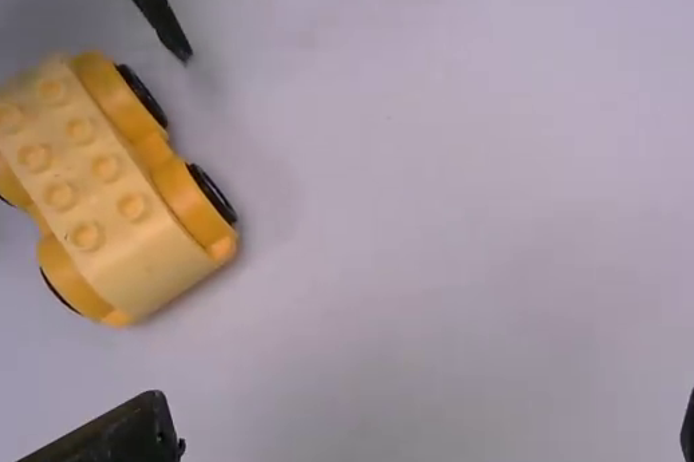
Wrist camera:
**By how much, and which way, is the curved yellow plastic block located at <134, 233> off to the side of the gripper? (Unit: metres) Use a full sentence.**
The horizontal offset in the image from the tool tip to the curved yellow plastic block located at <134, 233> is 0.095 m left.

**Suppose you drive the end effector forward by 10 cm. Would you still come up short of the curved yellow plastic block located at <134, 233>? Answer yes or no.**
No.

